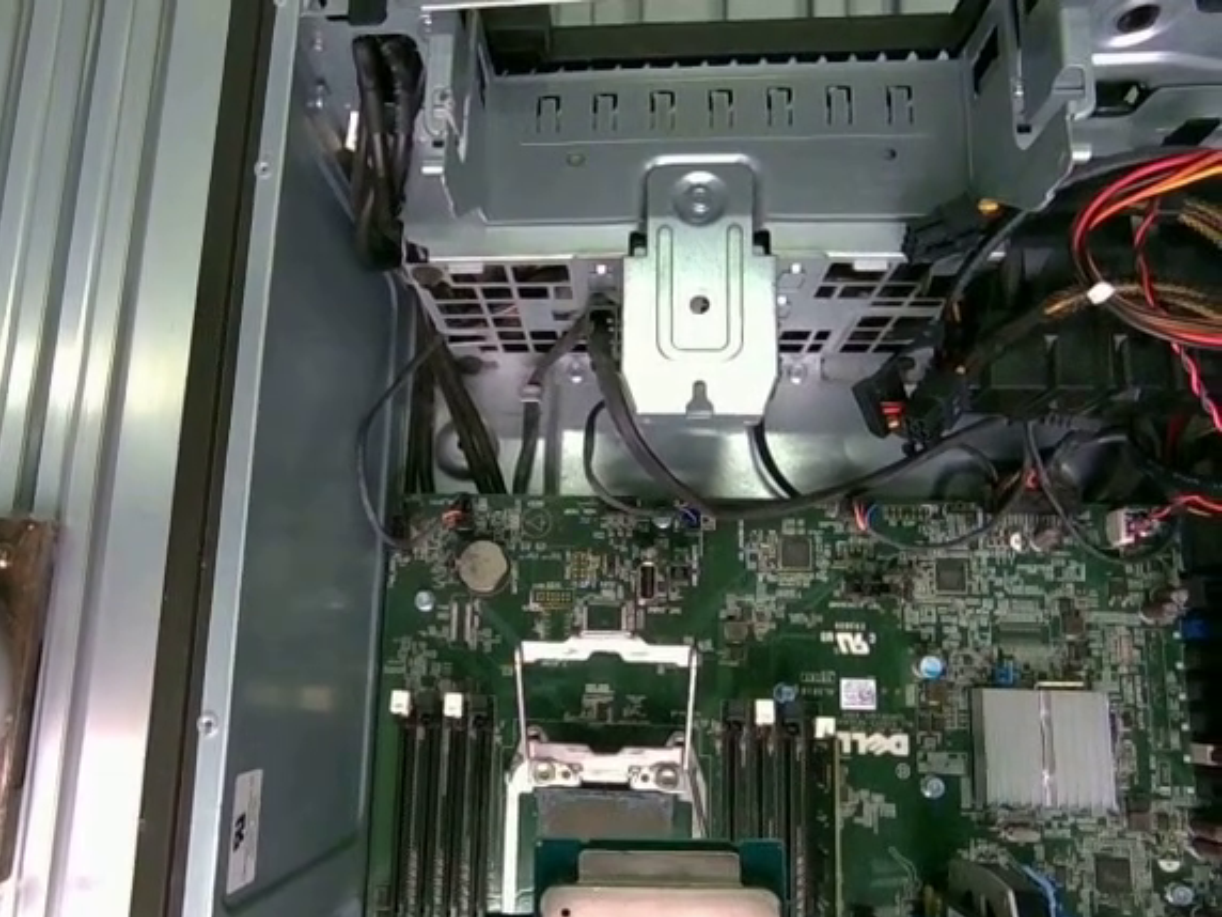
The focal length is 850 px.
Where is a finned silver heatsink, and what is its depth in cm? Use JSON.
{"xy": [1043, 742], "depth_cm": 29.9}
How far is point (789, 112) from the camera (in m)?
0.273
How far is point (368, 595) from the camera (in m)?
0.329
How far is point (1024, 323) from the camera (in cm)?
25.2
